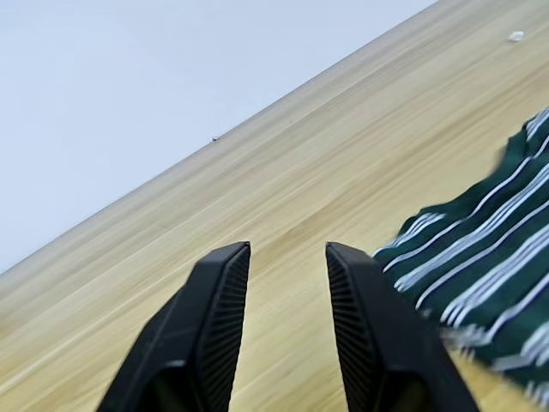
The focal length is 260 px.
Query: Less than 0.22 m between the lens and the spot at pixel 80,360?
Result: no
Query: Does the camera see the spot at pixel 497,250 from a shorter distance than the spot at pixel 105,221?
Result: yes
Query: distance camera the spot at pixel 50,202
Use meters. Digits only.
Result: 0.588
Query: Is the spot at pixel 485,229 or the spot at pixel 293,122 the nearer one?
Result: spot at pixel 485,229
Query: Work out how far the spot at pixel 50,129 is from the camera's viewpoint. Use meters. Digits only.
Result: 0.527
